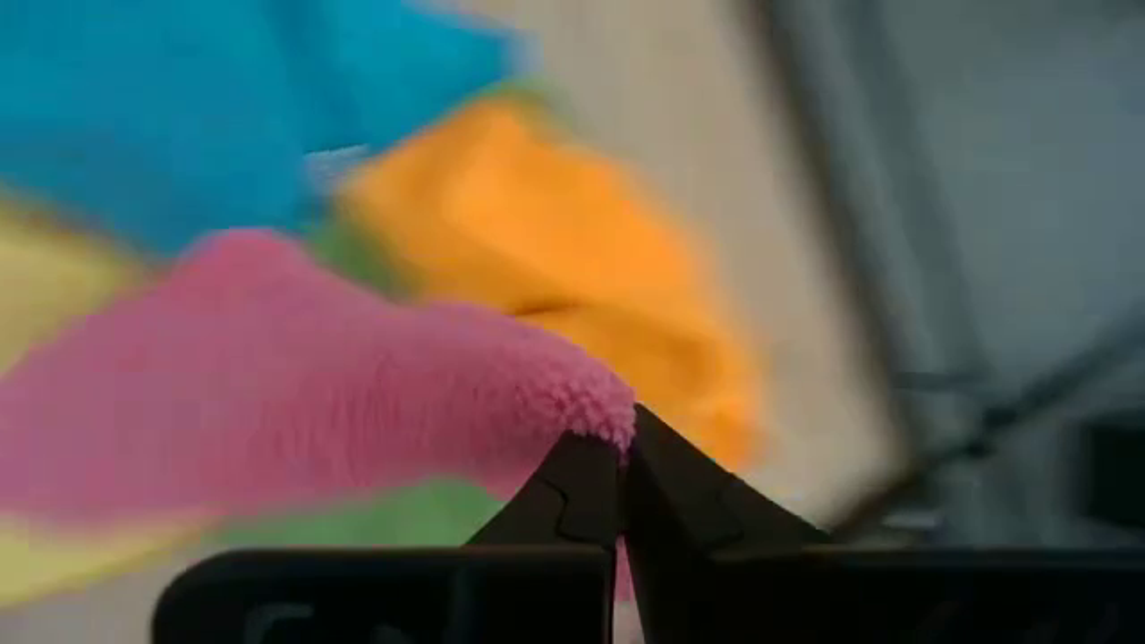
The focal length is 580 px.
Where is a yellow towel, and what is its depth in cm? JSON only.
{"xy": [523, 229], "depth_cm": 28.6}
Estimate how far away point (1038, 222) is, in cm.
146.8
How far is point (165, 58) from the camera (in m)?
0.247
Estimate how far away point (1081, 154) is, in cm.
150.5
